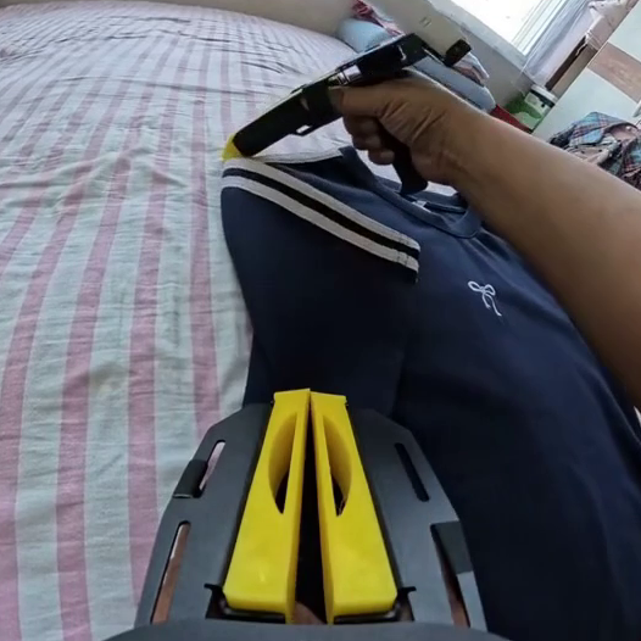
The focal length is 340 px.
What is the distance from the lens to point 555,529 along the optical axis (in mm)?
273

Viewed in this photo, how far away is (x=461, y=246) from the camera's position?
508 mm

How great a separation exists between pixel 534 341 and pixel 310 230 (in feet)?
1.144

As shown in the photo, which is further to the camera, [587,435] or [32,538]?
[587,435]

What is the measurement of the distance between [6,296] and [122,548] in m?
0.222

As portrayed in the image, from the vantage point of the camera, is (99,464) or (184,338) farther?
(184,338)

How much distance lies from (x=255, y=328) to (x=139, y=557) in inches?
7.47

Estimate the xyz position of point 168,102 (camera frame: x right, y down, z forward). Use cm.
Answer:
(-25.1, -39.0, 50.9)

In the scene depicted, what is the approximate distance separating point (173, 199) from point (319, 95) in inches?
7.50

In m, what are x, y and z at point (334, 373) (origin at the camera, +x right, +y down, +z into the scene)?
(0.011, 0.043, 0.279)

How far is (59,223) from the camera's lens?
282 millimetres

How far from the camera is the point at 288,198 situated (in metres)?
0.378

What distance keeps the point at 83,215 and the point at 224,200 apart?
0.151 m

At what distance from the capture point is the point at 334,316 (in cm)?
31.2

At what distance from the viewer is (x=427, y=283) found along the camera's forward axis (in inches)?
16.08

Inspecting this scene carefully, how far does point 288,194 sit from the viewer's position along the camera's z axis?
1.251 ft

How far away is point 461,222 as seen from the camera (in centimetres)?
55.8

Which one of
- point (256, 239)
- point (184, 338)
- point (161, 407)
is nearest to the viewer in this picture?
point (161, 407)

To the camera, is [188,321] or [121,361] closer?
[121,361]

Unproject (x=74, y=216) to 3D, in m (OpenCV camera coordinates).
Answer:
(-0.247, -0.119, 0.296)

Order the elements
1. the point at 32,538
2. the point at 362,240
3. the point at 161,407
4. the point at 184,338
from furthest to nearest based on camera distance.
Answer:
1. the point at 362,240
2. the point at 184,338
3. the point at 161,407
4. the point at 32,538

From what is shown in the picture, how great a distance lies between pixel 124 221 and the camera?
1.034ft

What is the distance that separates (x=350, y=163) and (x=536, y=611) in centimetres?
59.1
